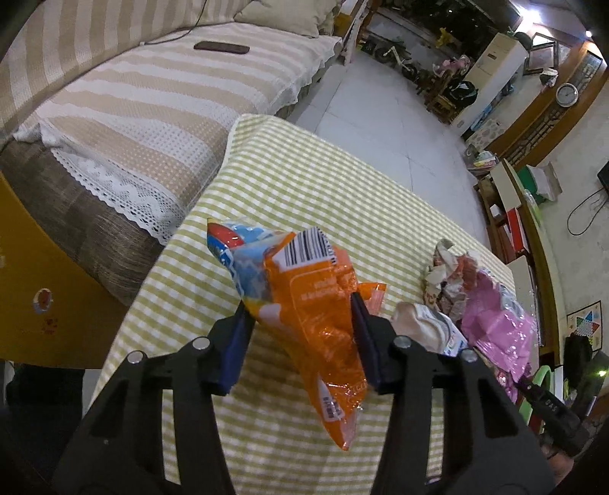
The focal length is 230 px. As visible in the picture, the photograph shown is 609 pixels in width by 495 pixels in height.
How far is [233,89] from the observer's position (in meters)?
0.369

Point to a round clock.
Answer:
(566, 93)

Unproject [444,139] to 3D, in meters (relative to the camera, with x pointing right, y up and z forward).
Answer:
(1.409, 0.988, 1.856)

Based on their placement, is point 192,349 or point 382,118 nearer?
point 192,349

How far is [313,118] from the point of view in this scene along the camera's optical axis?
3.687 ft

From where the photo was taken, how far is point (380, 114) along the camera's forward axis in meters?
1.484

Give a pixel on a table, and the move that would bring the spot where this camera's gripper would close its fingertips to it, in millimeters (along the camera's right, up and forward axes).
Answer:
(313,183), offset (11, 91, 101)

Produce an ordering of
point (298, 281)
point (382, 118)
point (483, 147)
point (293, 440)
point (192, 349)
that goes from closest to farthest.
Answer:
point (192, 349) → point (298, 281) → point (293, 440) → point (382, 118) → point (483, 147)

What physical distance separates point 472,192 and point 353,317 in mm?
1990

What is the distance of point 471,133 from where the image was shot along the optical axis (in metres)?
2.131

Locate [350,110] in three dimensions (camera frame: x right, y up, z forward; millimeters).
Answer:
(314, 839, 1337)

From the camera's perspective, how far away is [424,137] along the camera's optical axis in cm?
161.8

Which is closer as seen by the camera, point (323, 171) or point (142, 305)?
point (142, 305)

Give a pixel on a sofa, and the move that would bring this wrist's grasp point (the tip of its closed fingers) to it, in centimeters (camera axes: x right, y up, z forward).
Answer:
(126, 114), offset (-28.5, 23.8, 12.7)

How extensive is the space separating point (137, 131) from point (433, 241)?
1.410ft

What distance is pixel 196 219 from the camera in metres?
0.171

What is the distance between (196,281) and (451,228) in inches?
12.82

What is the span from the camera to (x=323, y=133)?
3.525ft

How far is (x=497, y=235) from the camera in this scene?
3.863 ft

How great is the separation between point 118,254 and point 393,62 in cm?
434.3

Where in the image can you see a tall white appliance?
[491,75]
